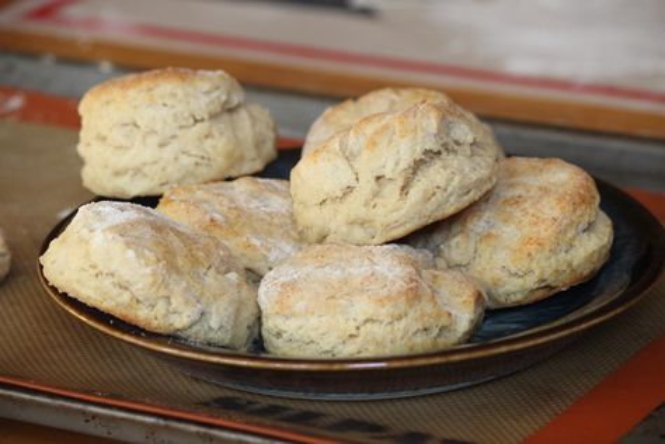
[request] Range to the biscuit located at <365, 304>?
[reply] 21.9 inches
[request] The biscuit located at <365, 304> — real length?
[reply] 2.8 inches
